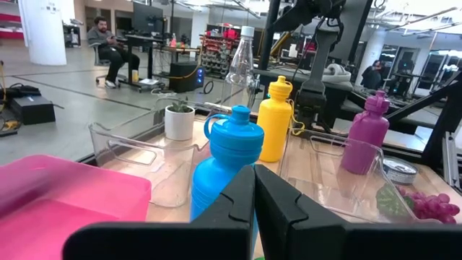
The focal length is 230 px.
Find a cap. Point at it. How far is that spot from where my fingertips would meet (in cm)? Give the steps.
Where the fingertips would meet: pixel (254, 173), depth ~ 11.0 cm
Cap: pixel (377, 103), depth ~ 50.6 cm
Ahead = object depth - fingertip depth = 50.6 - 11.0 = 39.6 cm
Right of the fingertips ~ 30.6 cm
Down from the fingertips ~ -8.1 cm
Total distance = sqrt(ahead**2 + right**2 + down**2) = sqrt(39.6**2 + 30.6**2 + (-8.1)**2) = 50.7 cm
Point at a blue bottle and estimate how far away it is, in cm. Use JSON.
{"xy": [234, 136], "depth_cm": 18.5}
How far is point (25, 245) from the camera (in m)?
0.265
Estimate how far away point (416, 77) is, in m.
4.551
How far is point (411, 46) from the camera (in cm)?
450.0
